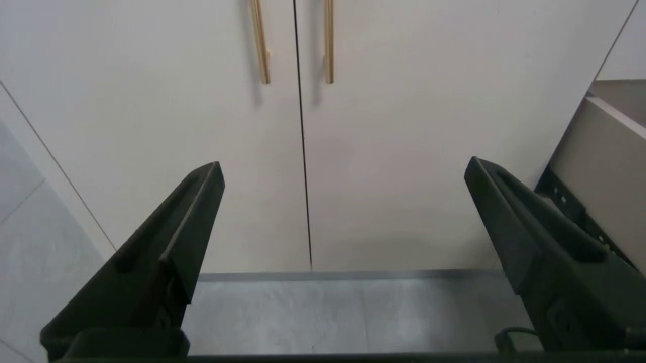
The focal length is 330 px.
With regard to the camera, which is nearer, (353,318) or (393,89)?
(393,89)

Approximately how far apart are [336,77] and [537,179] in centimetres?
41.2

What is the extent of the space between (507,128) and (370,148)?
0.695ft

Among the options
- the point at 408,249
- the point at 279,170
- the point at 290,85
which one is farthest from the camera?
the point at 408,249

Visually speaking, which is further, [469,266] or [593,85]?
[469,266]

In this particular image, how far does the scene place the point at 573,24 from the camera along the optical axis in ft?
1.311

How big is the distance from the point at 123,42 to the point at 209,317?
0.624m

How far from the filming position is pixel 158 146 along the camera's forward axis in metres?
0.488

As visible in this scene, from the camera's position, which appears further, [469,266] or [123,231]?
[469,266]

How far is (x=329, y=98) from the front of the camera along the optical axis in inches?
17.80

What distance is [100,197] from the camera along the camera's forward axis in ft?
1.790

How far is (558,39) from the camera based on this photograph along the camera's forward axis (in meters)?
0.411

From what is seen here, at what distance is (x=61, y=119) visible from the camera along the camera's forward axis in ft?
1.465

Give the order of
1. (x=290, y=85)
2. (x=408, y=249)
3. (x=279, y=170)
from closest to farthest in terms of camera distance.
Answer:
(x=290, y=85) → (x=279, y=170) → (x=408, y=249)

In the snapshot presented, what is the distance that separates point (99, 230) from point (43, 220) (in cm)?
9.6

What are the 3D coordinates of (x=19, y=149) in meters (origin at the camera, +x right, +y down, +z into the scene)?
(-0.448, -0.050, 0.467)

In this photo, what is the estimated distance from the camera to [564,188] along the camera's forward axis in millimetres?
536

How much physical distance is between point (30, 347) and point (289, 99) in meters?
0.540

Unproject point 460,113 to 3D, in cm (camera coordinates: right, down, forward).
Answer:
(20.2, -10.4, 47.7)

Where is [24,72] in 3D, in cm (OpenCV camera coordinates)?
(-37.7, -14.0, 40.0)

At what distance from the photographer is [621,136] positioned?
0.432 metres

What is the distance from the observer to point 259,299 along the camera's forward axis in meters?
0.804

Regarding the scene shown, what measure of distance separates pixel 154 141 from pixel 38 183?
209 millimetres
